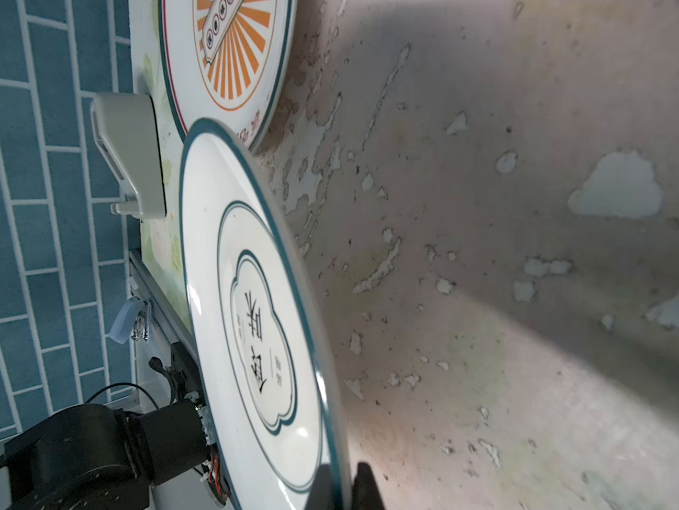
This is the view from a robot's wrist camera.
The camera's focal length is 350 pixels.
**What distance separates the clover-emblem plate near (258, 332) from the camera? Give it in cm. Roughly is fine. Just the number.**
14

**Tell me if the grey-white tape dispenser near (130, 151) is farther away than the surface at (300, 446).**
yes

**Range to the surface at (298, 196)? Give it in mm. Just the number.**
208

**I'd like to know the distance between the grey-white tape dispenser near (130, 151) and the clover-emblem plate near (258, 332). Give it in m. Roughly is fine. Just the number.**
0.31

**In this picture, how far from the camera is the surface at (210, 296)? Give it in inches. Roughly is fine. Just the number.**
7

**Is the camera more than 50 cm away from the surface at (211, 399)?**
no

